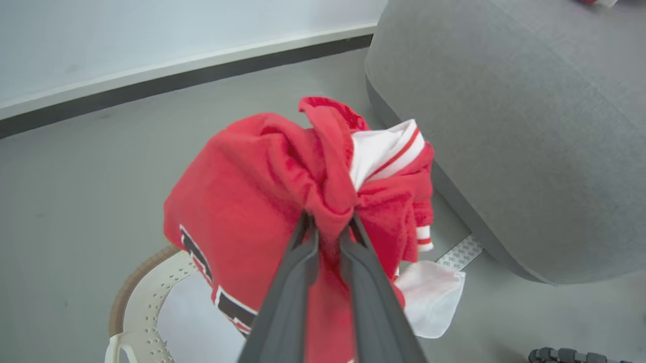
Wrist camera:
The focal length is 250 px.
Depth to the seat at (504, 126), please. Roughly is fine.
33 cm.
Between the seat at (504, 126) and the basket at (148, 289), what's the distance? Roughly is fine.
50 cm.
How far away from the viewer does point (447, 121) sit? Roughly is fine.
40 cm.
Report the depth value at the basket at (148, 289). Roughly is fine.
28 cm.
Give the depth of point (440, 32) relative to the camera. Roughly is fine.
36 cm.
